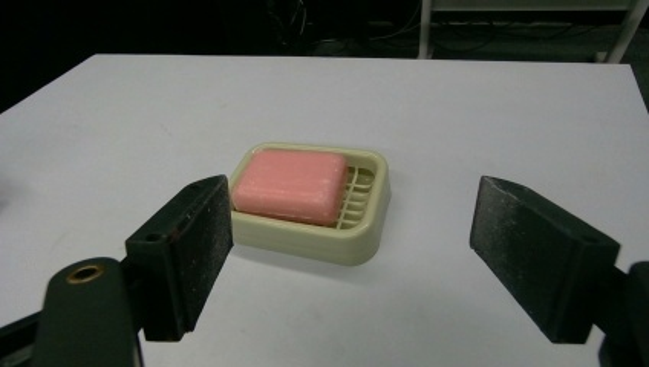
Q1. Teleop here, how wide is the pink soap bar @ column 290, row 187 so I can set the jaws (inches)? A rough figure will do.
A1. It's about 2in across.

